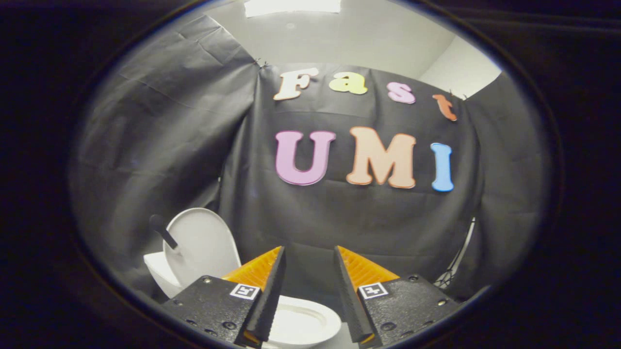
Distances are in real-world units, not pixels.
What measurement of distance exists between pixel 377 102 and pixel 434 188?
24.49 inches

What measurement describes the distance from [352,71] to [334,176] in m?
0.861

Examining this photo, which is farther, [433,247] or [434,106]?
[434,106]

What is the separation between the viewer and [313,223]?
66.3 cm

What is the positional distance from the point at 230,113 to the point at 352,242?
39.51 inches

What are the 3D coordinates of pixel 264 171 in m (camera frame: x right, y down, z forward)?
(-0.255, -0.038, 0.757)

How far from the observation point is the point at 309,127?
0.767 meters

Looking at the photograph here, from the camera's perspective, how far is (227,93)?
711 millimetres

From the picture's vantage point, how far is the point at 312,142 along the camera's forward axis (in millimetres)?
749

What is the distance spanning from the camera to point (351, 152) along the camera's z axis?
0.708 m

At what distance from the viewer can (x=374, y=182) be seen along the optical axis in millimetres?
663

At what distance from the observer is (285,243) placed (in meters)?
0.656

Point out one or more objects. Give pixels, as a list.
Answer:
- white tank (160,276)
- ceiling light (290,6)
- dark handle (162,230)

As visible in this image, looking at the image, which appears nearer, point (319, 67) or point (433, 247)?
point (433, 247)

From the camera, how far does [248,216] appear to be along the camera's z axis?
70.6cm

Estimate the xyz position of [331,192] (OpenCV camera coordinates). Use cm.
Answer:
(7.3, 7.4, 68.4)

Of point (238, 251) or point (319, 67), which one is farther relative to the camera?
point (319, 67)

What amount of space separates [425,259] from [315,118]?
1045mm
